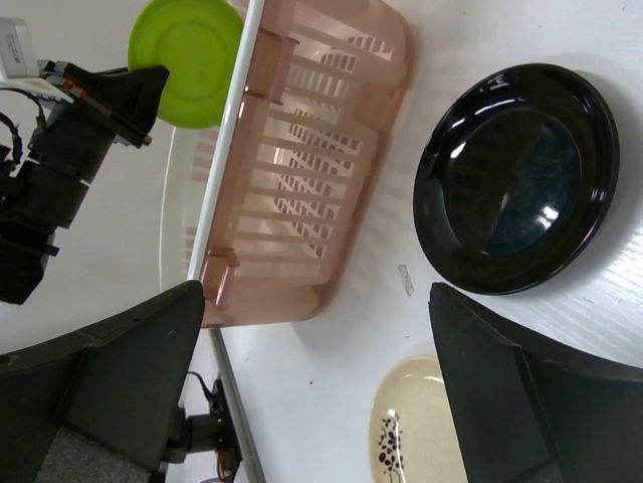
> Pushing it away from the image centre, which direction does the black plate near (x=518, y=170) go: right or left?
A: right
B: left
A
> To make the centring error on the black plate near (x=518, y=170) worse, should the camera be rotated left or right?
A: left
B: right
A
